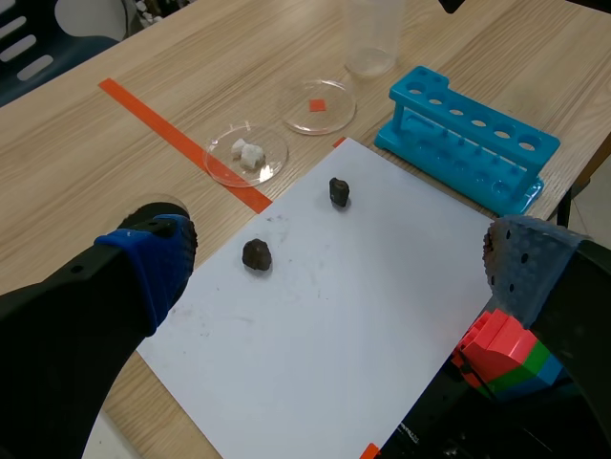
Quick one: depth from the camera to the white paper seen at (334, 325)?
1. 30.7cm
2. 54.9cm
1
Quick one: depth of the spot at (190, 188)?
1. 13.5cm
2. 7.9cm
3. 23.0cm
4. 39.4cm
4
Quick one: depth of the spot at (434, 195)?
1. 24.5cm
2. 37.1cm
2
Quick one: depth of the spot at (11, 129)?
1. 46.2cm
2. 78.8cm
1
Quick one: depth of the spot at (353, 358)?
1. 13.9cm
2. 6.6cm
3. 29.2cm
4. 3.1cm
3
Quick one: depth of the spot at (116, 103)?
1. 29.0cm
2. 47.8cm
2
